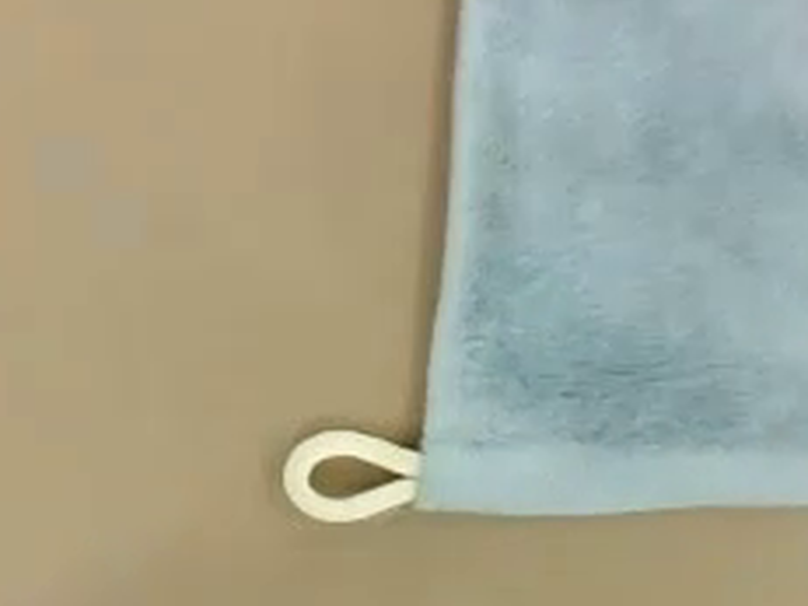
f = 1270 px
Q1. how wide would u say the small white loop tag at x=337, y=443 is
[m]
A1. Somewhere near 0.021 m.

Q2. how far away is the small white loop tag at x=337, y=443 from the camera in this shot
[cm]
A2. 29.1 cm, roughly.

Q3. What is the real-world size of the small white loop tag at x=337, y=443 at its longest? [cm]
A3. That's around 3.1 cm.

